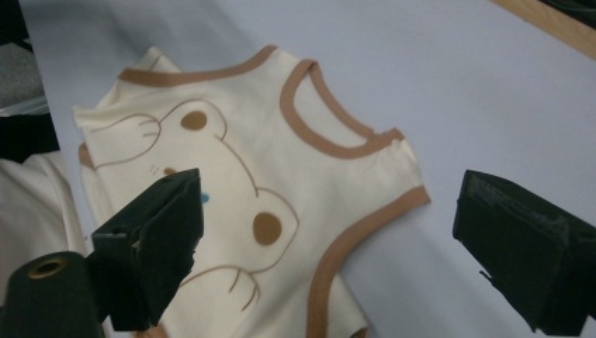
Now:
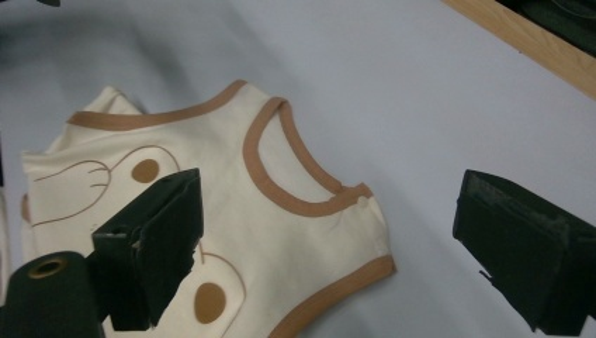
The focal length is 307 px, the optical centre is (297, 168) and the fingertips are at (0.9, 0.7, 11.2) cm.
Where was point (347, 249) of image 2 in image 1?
[385, 183]
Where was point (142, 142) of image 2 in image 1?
[187, 97]
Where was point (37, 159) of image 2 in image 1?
[89, 113]
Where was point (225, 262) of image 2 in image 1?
[277, 196]
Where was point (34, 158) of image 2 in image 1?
[87, 112]
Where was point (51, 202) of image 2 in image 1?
[108, 149]
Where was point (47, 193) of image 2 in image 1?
[103, 142]
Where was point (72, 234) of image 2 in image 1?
[134, 174]
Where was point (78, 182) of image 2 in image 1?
[130, 132]
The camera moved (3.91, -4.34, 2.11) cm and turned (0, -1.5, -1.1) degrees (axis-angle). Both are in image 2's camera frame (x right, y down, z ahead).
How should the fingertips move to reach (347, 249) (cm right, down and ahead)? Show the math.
In image 1: (385, 183)
Lens distortion: small
With the camera's turn undone = (385, 183) rotated by (0, 1.5, 1.1) degrees = (393, 185)
Shift in y = 185 - 249 = -64 px
Pixels from centre = 185 - 168 = 17 px
Depth = (focal length * move down - pixels from centre * move ahead) / shift = (307 * (-4.34) - 17 * 2.11) / (-64) = (-1332.38 - 35.87) / (-64) = -1368.25 / (-64) = 21.4 cm
Right of the camera = (x - centre x) * depth / focal length = (347 - 297) * 21.4 / 307 = 3.5 cm
Down from the camera = (y - centre y) * depth / focal length = (249 - 168) * 21.4 / 307 = 5.6 cm
Offset = (right, down, depth) - fingertips = (3.5, 5.6, 21.4) - (0.9, 0.7, 11.2) = (2.6, 4.9, 10.2) cm
Between the fingers? no
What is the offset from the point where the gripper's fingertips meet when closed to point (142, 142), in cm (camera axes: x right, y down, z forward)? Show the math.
In image 1: (187, 97)
Lens distortion: small
With the camera's turn undone = (187, 97) rotated by (0, 1.5, 1.1) degrees = (197, 96)
Shift in x = 197 - 142 = 55 px
Pixels from centre = 197 - 297 = -100 px
Depth = (focal length * move right - pixels from centre * move ahead) / shift = (307 * 3.91 - (-100) * 2.11) / 55 = (1200.37 - (-211)) / 55 = 1411.37 / 55 = 25.7 cm
Right of the camera = (x - centre x) * depth / focal length = (142 - 297) * 25.7 / 307 = -13.0 cm
Down from the camera = (y - centre y) * depth / focal length = (142 - 168) * 25.7 / 307 = -2.2 cm
Offset = (right, down, depth) - fingertips = (-13.0, -2.2, 25.7) - (0.9, 0.7, 11.2) = (-13.9, -2.9, 14.5) cm
Between the fingers? no
